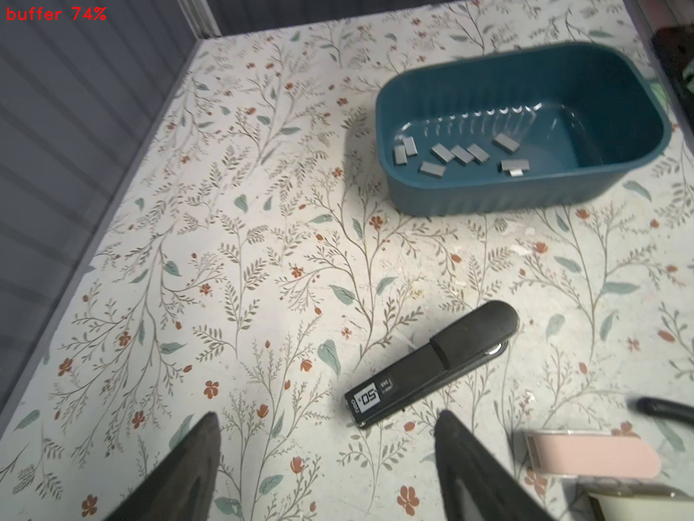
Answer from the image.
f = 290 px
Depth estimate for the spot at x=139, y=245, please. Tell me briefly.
Estimated at 38.1 cm.
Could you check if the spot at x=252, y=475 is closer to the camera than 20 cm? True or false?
false
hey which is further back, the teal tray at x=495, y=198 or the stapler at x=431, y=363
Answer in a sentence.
That would be the teal tray.
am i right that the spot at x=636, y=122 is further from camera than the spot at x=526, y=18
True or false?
false
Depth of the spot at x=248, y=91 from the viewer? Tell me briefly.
48.8 cm or so.
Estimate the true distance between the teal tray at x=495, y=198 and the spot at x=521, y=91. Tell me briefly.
Looks like 16.4 cm.
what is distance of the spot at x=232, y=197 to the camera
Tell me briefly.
Somewhere near 39.2 cm.
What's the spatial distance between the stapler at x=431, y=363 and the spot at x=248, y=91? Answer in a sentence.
I'd say 48.9 cm.
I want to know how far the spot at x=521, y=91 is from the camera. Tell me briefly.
36.7 cm from the camera.
